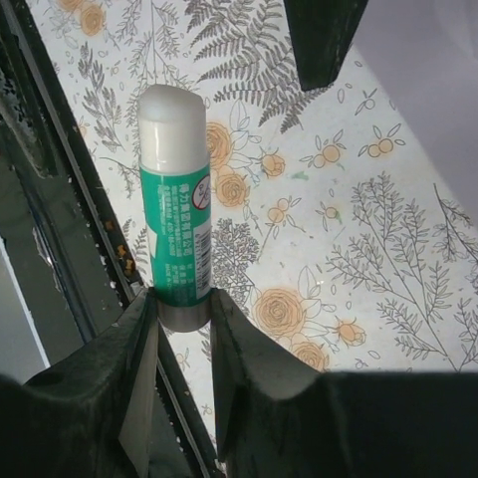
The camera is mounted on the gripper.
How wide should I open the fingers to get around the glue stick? Around 2 centimetres
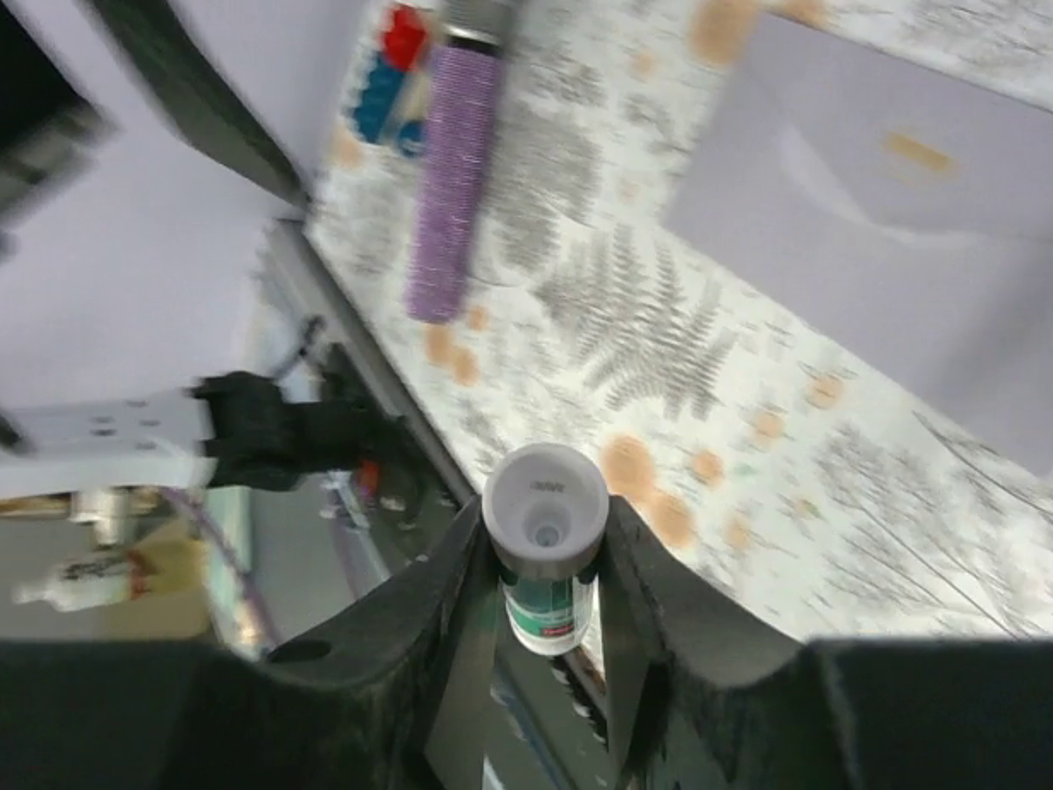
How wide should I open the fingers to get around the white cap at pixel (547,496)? Around 2 centimetres
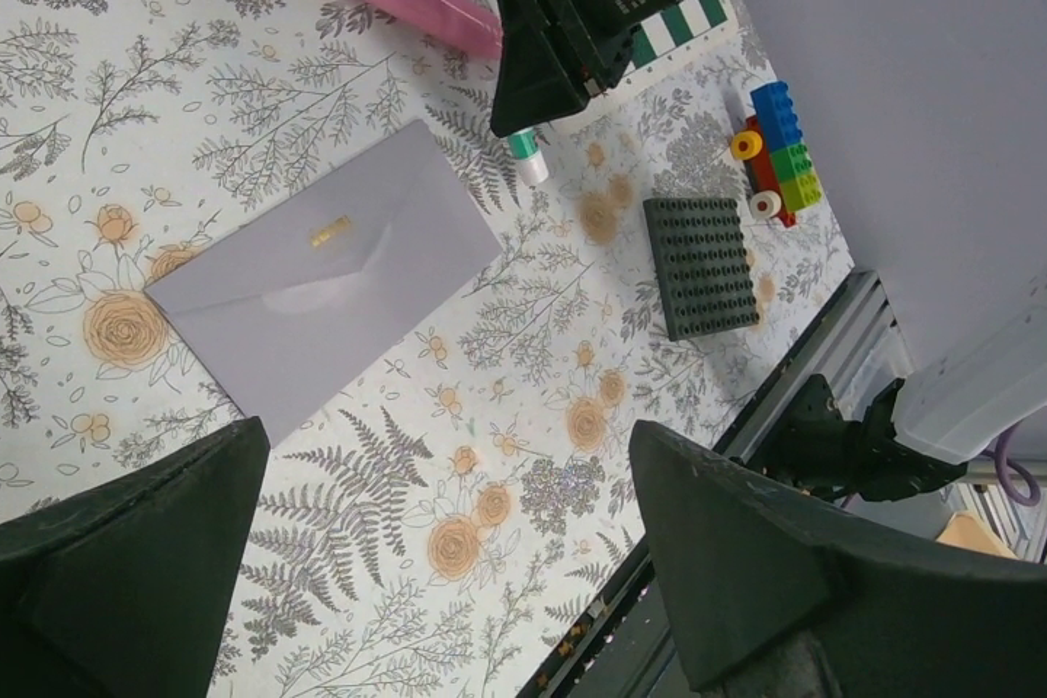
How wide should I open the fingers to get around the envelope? Around 11 centimetres
